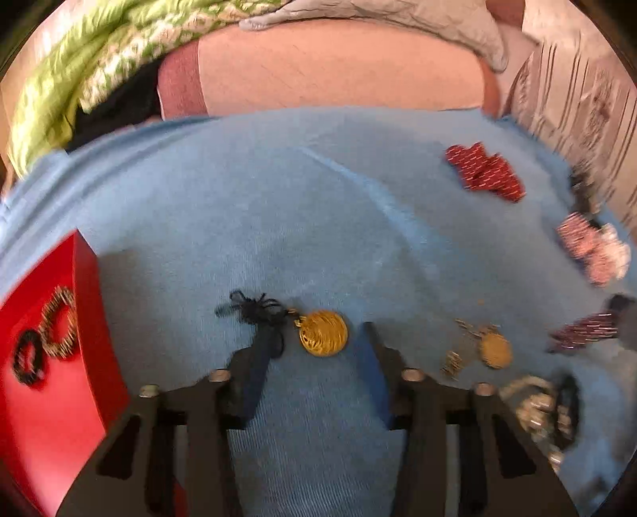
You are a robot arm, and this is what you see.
**Need depth of the point at 349,378 from the camera.**
Somewhere near 0.111 m.

**the depth at the point at 383,95?**
About 0.379 m.

**Estimate the camera's range to the point at 342,246.**
0.160 m from the camera.

**What's the depth of the point at 148,315 in this frame?**
Close to 0.125 m.

**Is the point at 258,286 located more distant from the camera compared to the point at 348,174?**
No.

**How far are the point at 148,315 and the point at 348,174 from each other?**
My estimate is 0.196 m.

**Has the point at 260,201 got more than 0.085 m of space between it and the camera?**
Yes.

